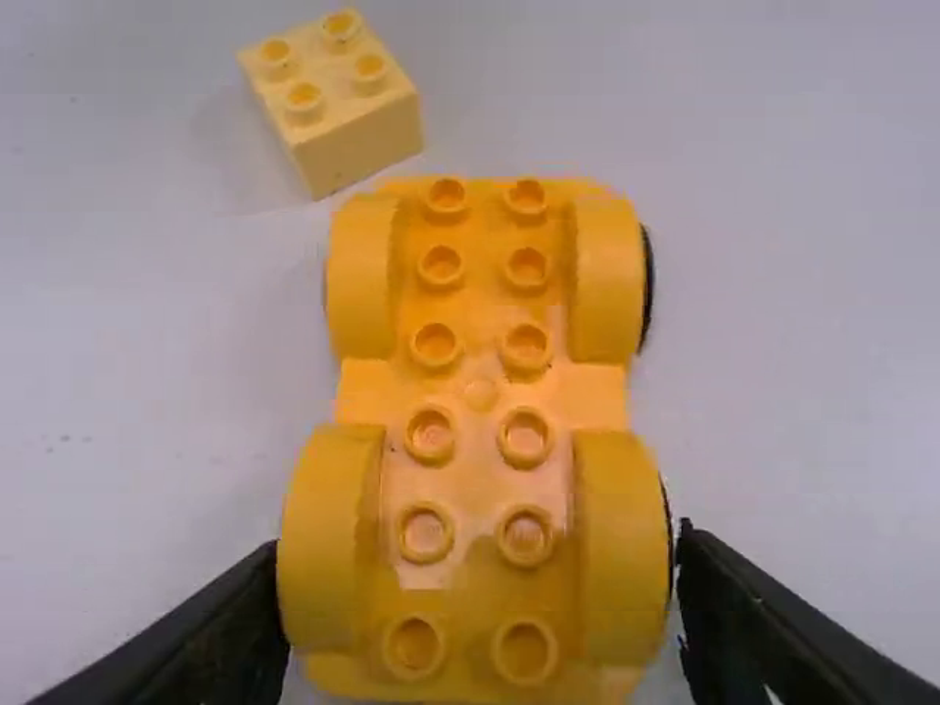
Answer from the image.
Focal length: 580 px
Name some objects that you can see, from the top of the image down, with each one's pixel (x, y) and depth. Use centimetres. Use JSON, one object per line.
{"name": "yellow toy brick", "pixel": [342, 107], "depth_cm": 13.0}
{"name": "yellow toy brick", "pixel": [481, 516], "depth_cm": 9.0}

